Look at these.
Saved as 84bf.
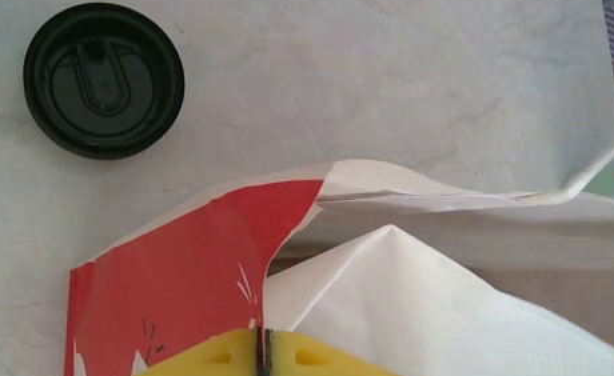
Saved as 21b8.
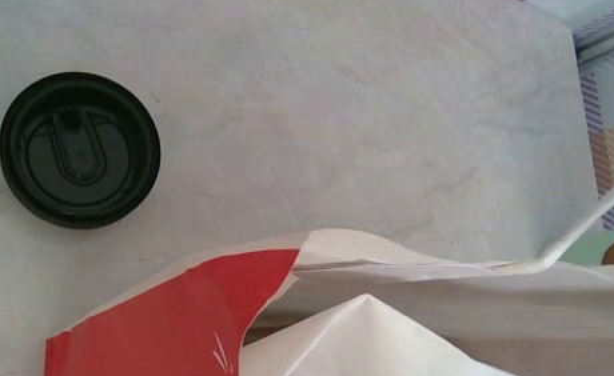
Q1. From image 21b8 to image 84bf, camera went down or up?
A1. down

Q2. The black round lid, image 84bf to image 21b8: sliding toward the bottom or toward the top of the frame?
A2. toward the bottom

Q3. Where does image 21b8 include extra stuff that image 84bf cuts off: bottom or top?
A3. top

